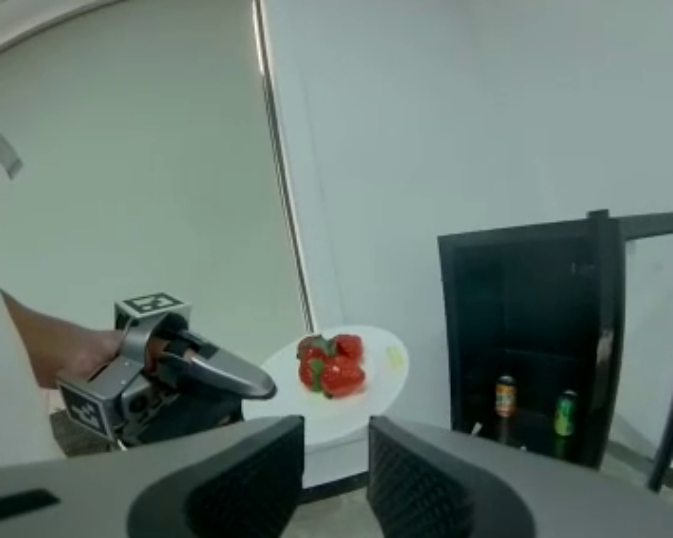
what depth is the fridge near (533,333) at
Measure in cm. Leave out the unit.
75.5
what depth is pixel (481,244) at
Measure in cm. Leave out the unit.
61.6
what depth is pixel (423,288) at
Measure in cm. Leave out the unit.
110.2
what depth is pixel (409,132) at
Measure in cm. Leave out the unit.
105.9
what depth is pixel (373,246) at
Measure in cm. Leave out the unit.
106.0
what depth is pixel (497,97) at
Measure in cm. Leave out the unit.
110.9
